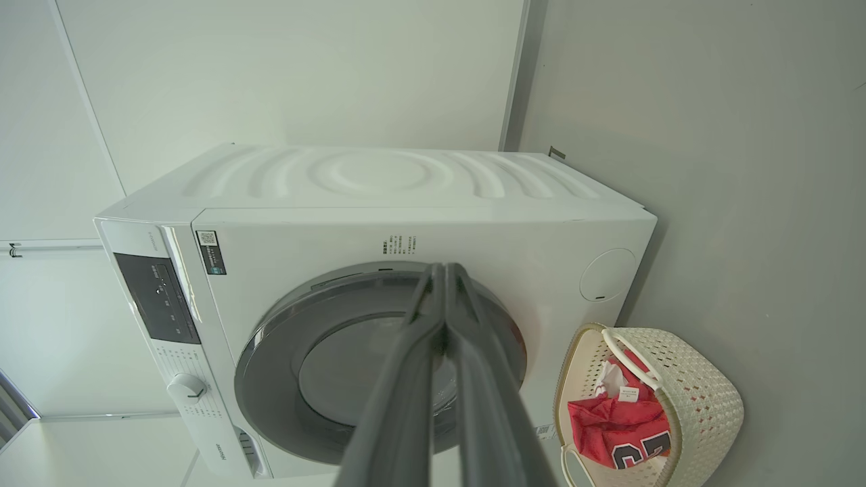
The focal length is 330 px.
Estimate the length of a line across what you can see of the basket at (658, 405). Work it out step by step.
Actual size ≈ 26.6 cm
Edge pixels: (555, 405), (742, 405)
Size in pixels = 742 - 555 = 187 px
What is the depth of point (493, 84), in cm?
89.8
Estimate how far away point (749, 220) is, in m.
0.397
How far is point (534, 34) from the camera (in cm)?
90.2
